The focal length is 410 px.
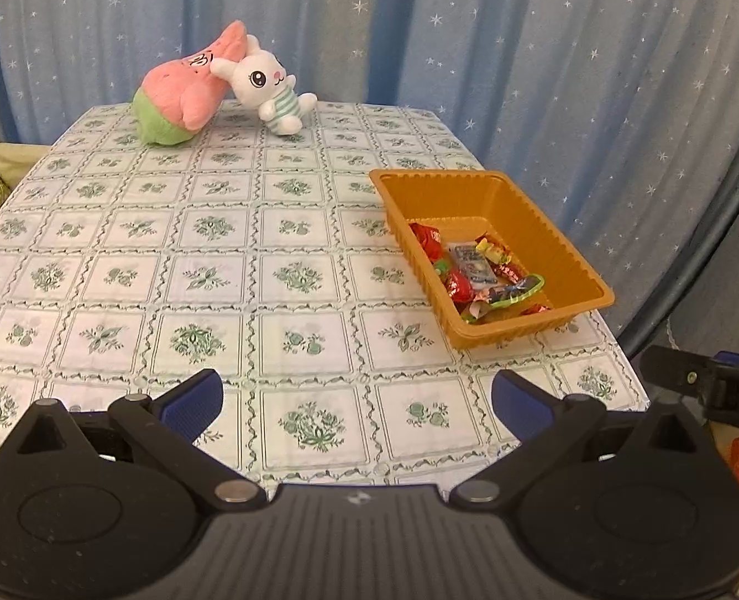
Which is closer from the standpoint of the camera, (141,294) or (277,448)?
(277,448)

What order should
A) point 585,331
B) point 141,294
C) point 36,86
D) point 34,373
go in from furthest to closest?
point 36,86, point 585,331, point 141,294, point 34,373

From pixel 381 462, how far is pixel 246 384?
0.129 metres

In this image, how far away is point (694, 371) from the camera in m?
0.142

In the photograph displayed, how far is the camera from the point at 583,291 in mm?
424

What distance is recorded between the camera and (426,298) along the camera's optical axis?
1.448 ft

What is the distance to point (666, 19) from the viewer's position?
642 mm

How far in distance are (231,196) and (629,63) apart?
3.106ft

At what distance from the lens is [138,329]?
1.147ft

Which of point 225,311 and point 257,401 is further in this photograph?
point 225,311

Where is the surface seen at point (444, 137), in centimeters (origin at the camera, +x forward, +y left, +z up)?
(74.8, -14.7, 31.3)

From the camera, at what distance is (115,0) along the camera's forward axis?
65.5 cm

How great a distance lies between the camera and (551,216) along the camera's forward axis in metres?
1.017

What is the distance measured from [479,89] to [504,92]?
0.201ft

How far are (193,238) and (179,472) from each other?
0.432m

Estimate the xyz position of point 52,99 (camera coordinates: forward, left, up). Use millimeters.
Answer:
(856, 954, 587)

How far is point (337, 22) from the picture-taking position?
2.316ft

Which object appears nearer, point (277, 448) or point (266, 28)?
point (277, 448)

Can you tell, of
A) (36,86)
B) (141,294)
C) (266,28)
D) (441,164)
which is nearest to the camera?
(141,294)

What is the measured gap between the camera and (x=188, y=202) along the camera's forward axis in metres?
0.489

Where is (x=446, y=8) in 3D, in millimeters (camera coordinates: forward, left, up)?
(713, -172, 621)

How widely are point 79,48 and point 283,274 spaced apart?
0.977 m

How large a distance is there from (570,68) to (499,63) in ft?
0.573
